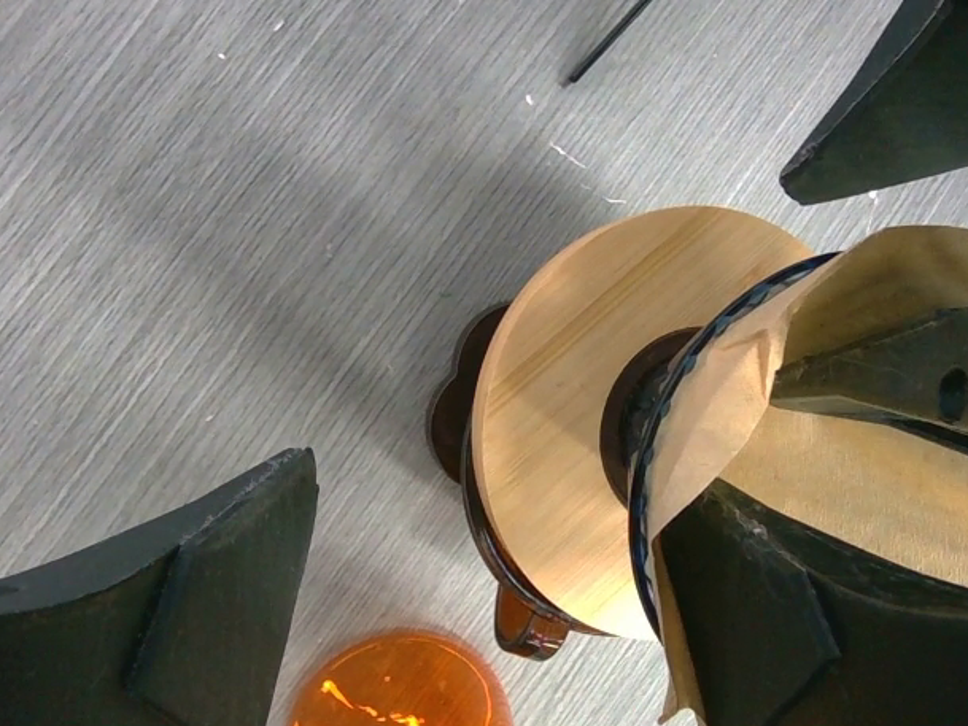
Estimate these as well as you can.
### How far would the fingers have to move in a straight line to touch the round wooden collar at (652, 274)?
7.0cm

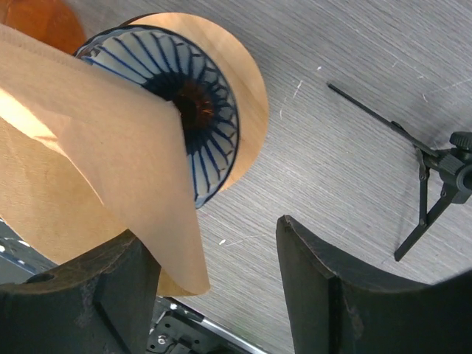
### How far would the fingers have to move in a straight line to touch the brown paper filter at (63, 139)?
7.5cm

